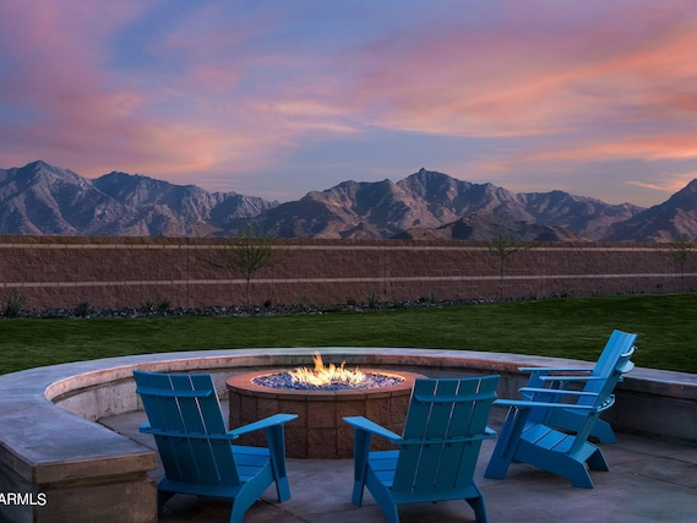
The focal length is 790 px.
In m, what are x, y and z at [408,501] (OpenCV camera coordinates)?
(0.39, 1.56, 5.10)

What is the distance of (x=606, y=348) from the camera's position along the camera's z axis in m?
7.24

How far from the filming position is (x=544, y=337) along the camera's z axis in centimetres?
1776

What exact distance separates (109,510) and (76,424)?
3.55 ft

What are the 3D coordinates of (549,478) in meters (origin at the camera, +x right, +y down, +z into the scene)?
(1.65, 1.78, 6.44)

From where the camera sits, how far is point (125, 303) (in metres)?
29.9

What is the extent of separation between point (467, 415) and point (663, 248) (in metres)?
44.9

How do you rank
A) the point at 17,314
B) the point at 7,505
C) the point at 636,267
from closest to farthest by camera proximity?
1. the point at 7,505
2. the point at 17,314
3. the point at 636,267

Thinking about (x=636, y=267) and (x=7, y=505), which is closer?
(x=7, y=505)

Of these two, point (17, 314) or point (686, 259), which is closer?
point (17, 314)

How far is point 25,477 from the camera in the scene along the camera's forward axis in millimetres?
4504

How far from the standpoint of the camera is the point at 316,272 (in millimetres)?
34160

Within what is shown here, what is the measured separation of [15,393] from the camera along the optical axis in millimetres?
6858

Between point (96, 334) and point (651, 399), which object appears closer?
point (651, 399)

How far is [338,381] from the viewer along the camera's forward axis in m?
7.69

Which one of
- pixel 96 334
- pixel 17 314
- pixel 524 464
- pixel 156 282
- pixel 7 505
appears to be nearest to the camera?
pixel 7 505

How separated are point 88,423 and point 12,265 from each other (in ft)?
80.4

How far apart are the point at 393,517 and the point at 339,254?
29984 mm

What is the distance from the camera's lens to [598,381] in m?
7.03

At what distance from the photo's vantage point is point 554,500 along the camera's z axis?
5.78 meters

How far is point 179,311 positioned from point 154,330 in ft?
28.1

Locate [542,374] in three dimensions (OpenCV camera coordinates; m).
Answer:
(1.91, 1.11, 7.77)

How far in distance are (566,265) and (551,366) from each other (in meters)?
35.3
